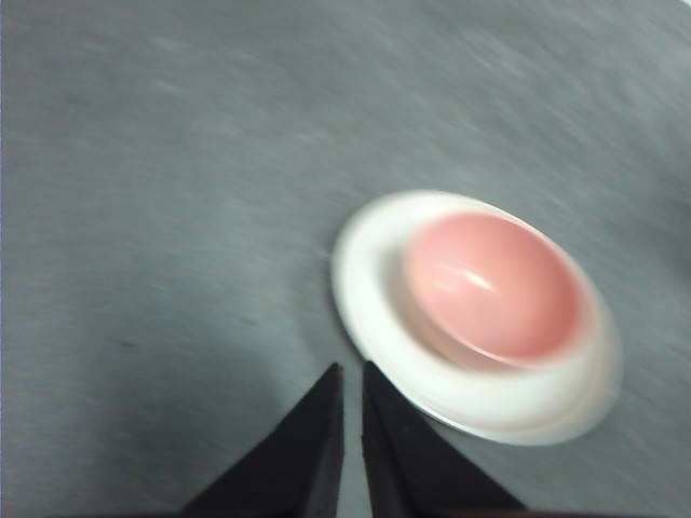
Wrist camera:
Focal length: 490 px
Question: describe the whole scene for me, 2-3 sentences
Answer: A pink bowl sits on a white plate toward the right side of the view. Dark gripper fingers reach in from the bottom edge, and the left side is empty. The image is a bit blurry.

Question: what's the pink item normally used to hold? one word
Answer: Food

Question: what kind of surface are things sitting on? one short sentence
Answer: They're on a dark grey surface with faint lighter mottling.

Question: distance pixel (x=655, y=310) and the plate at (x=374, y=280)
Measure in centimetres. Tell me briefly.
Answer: They're about 24.8 cm apart.

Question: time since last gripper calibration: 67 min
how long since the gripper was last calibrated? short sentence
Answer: The gripper was last calibrated 67 minutes ago.

